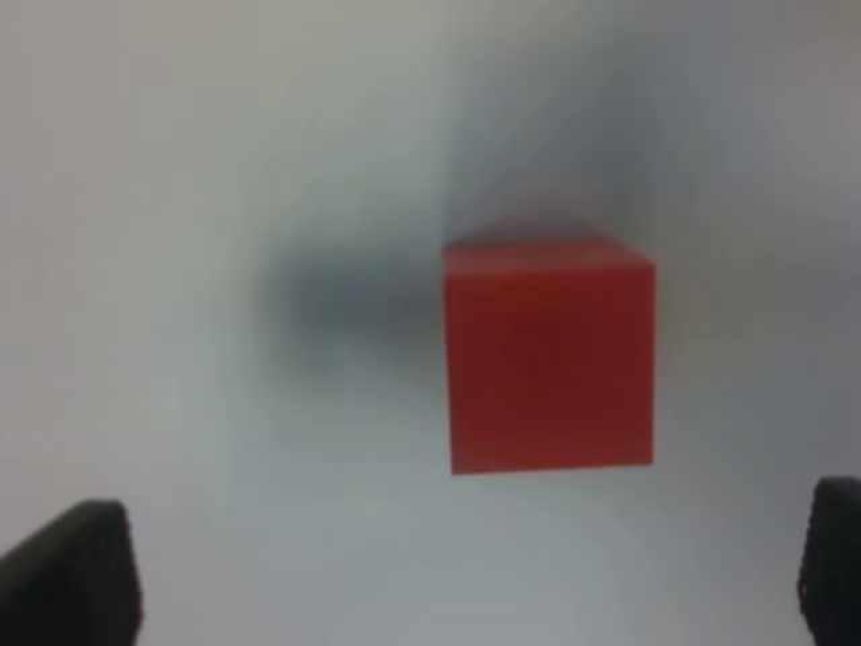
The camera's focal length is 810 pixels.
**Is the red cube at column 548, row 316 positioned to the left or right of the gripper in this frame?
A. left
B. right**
B

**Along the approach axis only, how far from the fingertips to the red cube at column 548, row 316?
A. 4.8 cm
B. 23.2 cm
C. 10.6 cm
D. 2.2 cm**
A

